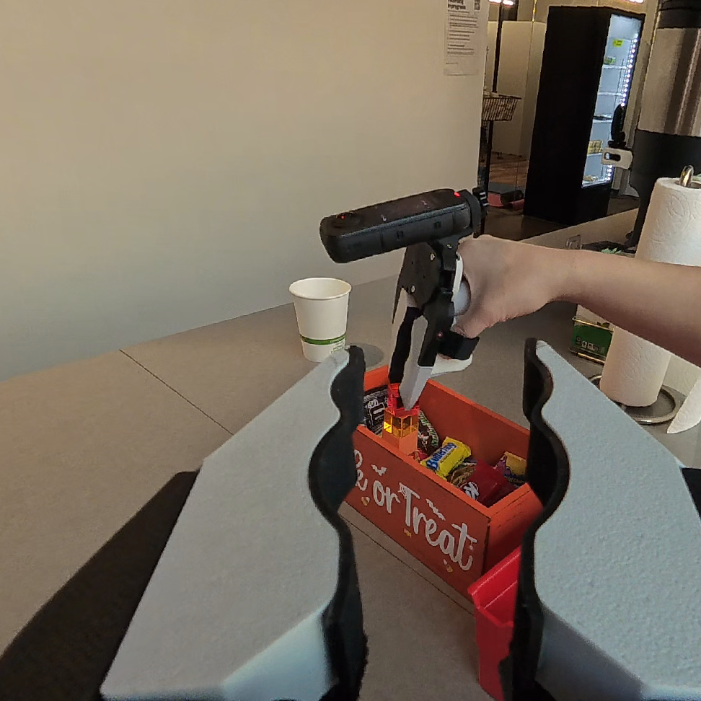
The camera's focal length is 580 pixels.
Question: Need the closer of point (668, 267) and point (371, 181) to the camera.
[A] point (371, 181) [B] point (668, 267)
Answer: B

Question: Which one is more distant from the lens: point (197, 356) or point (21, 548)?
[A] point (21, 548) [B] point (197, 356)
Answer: B

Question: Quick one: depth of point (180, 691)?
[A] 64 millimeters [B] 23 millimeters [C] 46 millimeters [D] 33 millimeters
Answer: A

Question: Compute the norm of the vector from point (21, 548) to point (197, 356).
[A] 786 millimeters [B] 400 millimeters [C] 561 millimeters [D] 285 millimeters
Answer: B

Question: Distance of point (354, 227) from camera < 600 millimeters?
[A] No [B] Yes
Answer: B

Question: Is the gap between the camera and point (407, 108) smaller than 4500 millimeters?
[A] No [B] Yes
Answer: B

